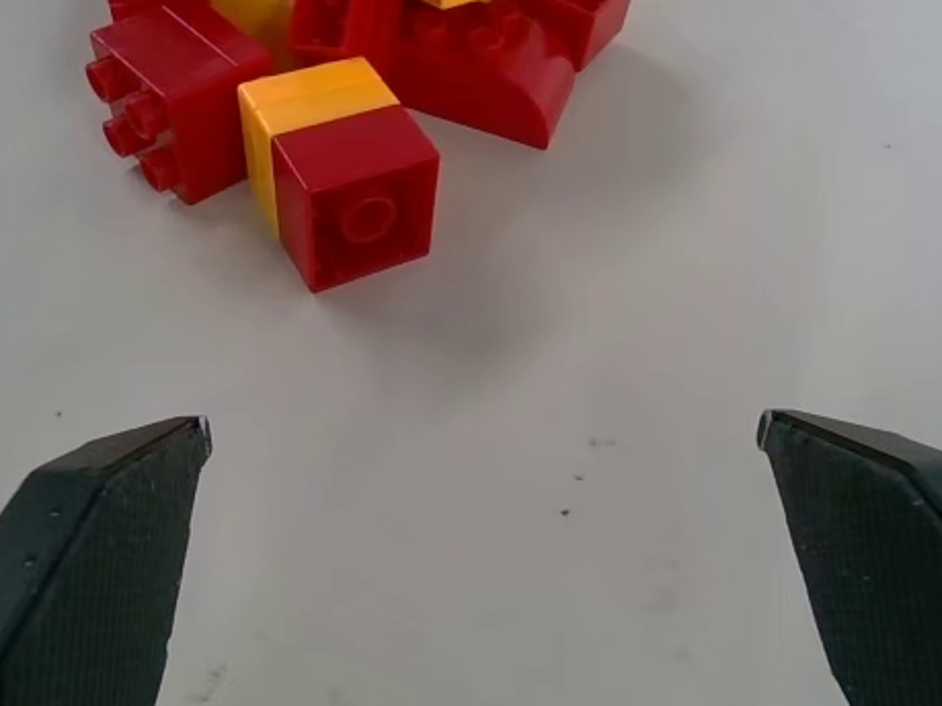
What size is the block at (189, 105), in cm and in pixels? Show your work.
Real size ≈ 4.4 cm
Opposite edges: (159, 6), (216, 190)
Size in pixels = √((216 - 159)² + (190 - 6)²) = 193 px
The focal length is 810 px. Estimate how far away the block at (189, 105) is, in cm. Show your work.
Depth = focal length · real size / size in pixels = 810 · 4.4 / 193 = 18.5 cm
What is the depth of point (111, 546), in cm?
7.3
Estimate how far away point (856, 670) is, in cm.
8.1
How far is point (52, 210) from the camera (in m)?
0.193
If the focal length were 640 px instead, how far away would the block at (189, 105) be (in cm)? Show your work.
Depth = focal length · real size / size in pixels = 640 · 4.4 / 193 = 14.6 cm
